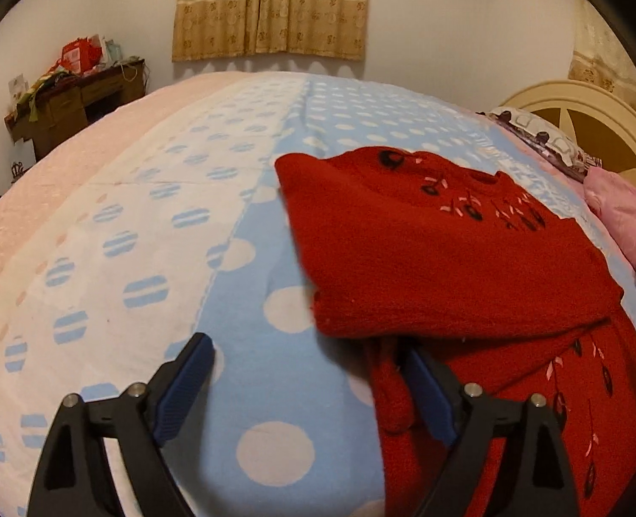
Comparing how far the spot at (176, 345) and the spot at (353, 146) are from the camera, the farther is the spot at (353, 146).
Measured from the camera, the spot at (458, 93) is 1678 mm away.
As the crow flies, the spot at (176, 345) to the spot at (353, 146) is 296 mm.
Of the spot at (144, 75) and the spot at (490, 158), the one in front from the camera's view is the spot at (490, 158).
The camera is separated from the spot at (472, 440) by 46 mm.
